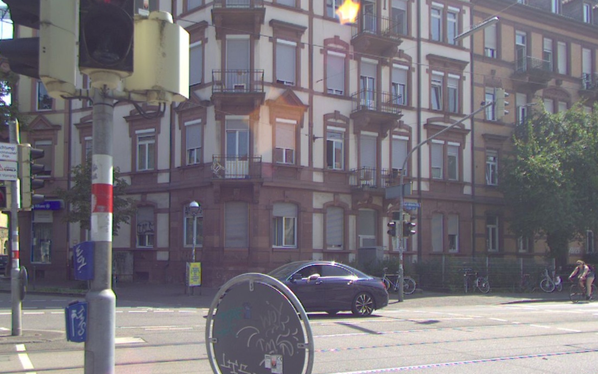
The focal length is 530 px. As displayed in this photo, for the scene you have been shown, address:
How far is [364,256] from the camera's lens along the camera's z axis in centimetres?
2550

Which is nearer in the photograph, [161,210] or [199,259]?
[199,259]

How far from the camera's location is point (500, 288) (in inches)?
980

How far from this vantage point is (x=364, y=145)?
28.2 m

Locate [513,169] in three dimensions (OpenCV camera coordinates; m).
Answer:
(10.25, -0.71, 27.83)

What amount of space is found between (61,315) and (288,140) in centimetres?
1468

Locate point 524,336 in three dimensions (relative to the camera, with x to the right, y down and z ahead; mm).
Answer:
(4306, 2799, 10782)

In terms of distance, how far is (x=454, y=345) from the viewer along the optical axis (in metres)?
9.49

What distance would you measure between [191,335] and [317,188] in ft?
55.1

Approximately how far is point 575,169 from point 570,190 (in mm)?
1111

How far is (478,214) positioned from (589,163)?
605 centimetres

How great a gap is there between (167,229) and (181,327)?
1502 centimetres

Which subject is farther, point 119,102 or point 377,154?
point 377,154

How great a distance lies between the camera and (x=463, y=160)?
3150 cm

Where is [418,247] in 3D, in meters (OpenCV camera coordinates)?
(6.22, 3.14, 29.13)

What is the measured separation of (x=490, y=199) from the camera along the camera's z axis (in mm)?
32346

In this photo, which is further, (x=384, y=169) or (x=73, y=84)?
(x=384, y=169)

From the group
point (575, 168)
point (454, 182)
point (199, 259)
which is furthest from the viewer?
point (454, 182)

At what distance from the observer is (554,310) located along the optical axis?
15.8 metres

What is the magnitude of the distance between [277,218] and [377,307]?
1174 cm

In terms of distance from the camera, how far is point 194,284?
20370 millimetres

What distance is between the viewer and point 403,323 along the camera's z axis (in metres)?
12.5

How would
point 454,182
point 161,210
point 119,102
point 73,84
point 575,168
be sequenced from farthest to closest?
point 454,182, point 575,168, point 161,210, point 119,102, point 73,84
